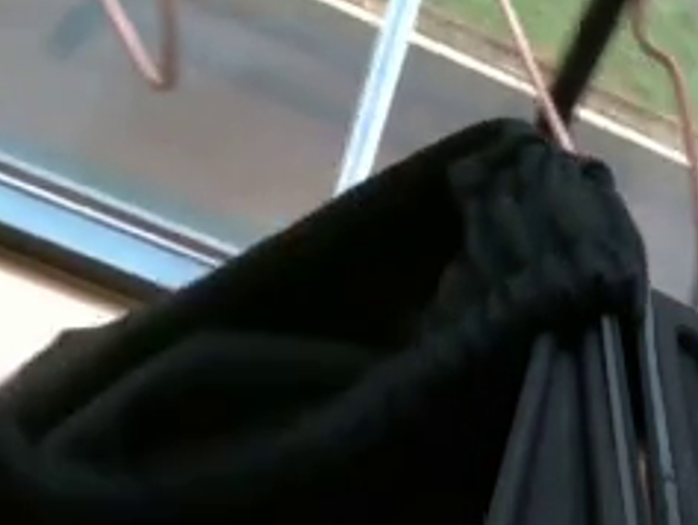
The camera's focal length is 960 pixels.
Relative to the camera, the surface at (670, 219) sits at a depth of 1.16 m.
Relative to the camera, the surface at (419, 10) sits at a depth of 1.10 m.
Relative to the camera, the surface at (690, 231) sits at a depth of 1.15 m.
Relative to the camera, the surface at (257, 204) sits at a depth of 1.42 m.
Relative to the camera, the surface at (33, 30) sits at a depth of 1.34 m.
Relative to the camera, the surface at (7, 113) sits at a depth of 1.46 m.
